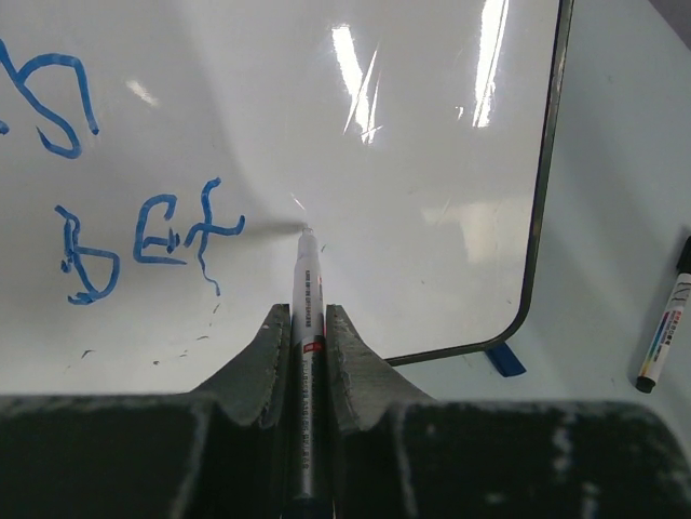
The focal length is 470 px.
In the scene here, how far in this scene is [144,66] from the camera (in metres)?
0.170

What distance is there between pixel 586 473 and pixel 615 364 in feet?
1.140

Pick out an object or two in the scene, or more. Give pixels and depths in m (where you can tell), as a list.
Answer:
- white marker (307,285)
- board (419,130): 0.205 m

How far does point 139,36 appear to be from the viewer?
0.165m

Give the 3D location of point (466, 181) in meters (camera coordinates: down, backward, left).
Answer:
(-0.037, -0.221, -0.056)

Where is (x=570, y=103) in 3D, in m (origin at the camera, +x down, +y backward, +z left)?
(-0.132, -0.403, -0.190)

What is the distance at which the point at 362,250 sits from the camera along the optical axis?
0.738 ft

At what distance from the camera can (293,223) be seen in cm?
21.1

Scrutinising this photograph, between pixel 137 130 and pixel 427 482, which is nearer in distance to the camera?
pixel 427 482

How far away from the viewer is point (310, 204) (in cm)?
20.9

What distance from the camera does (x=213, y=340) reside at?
0.754 feet

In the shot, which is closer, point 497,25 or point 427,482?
point 427,482

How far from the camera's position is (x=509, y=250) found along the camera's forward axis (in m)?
0.243

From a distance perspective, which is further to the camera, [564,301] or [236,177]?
[564,301]

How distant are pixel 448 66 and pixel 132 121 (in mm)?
131

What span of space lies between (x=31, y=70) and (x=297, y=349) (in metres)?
0.147

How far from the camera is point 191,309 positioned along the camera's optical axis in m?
0.220

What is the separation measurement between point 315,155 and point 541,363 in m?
0.219
